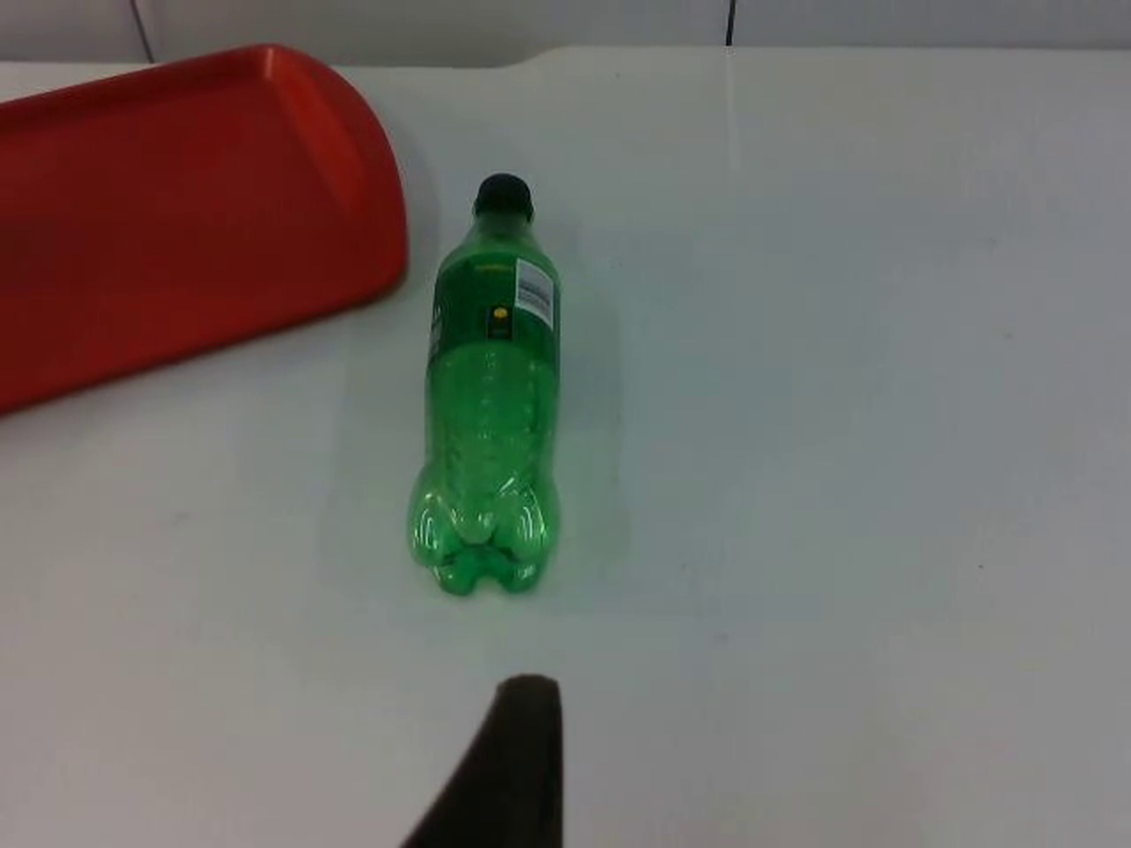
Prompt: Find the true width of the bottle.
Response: 0.058 meters

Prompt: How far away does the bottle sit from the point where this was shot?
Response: 0.426 meters

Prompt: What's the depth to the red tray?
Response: 0.621 meters

